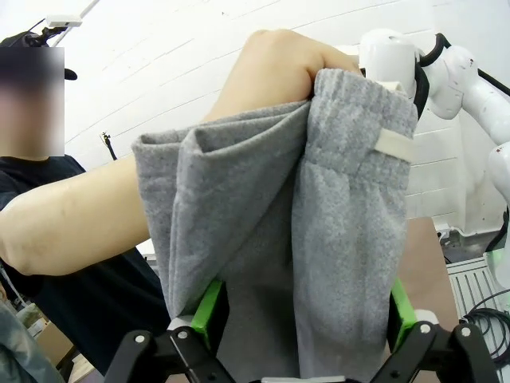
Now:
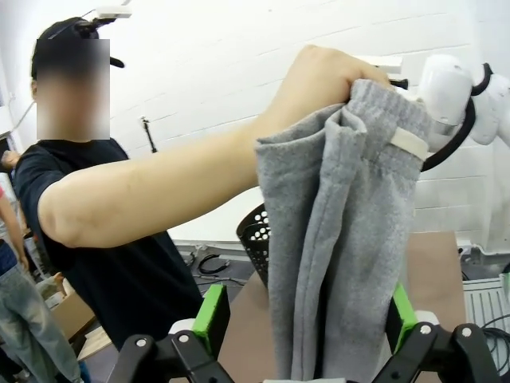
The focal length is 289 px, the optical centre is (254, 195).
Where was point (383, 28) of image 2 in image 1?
[341, 20]
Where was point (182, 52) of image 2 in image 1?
[140, 62]
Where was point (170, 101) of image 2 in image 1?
[131, 114]
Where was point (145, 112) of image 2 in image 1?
[106, 127]
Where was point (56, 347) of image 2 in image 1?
[45, 375]
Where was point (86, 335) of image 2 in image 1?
[73, 360]
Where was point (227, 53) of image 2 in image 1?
[185, 60]
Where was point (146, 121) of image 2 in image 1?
[107, 137]
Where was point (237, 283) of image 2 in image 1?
hidden
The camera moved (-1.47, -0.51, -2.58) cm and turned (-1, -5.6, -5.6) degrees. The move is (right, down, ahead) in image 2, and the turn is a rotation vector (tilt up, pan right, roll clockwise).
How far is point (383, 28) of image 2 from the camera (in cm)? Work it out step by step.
Same point in image 1: (341, 20)
Lens distortion: too large to triangulate
Estimated depth: about 124.1 cm
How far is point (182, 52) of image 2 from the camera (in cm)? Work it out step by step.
Same point in image 1: (140, 62)
Lens distortion: too large to triangulate
Estimated depth: about 179.3 cm
